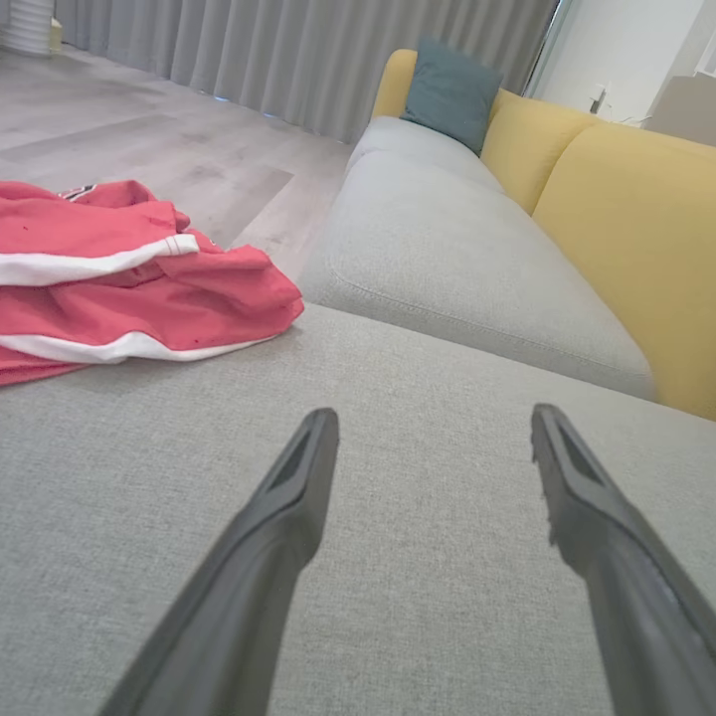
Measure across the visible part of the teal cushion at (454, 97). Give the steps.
Physical span ≈ 42.9 cm
Opposite edges: (413, 77), (488, 113)
Span in pixels = √((488 - 413)² + (113 - 77)²) = 83 px
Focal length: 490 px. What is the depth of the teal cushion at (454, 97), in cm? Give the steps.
Depth = focal length · physical span / span in pixels = 490 · 42.9 / 83 = 253.3 cm
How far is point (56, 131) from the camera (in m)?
1.661
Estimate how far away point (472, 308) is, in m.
0.680
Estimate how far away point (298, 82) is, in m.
3.240
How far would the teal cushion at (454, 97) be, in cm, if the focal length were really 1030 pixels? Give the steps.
Depth = focal length · physical span / span in pixels = 1030 · 42.9 / 83 = 532.4 cm
